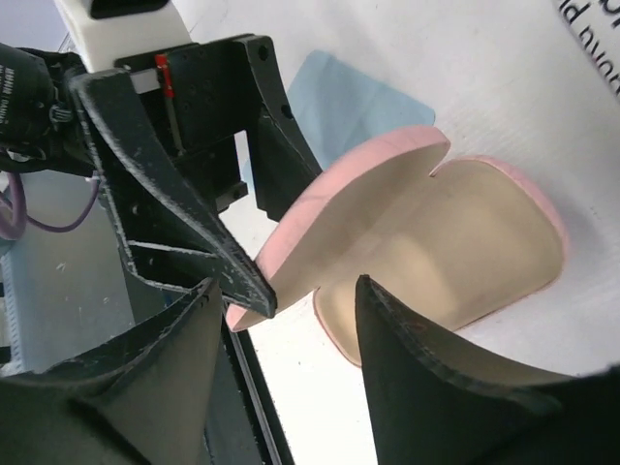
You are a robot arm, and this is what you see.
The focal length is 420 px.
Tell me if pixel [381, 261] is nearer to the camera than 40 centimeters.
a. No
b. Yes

b.

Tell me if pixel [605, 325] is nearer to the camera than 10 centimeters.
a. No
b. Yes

a.

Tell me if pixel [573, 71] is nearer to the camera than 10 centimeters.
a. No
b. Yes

a.

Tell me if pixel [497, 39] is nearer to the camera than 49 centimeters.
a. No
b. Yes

b.

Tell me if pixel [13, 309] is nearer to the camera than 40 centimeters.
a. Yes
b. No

b.

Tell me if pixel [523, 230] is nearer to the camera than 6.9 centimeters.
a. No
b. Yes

a.

